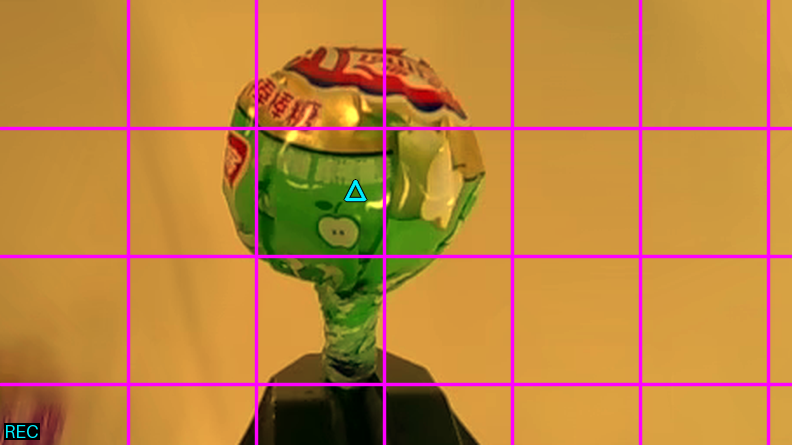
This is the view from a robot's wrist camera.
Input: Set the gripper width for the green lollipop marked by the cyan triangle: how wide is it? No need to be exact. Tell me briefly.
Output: Around 3 cm, I'd say.
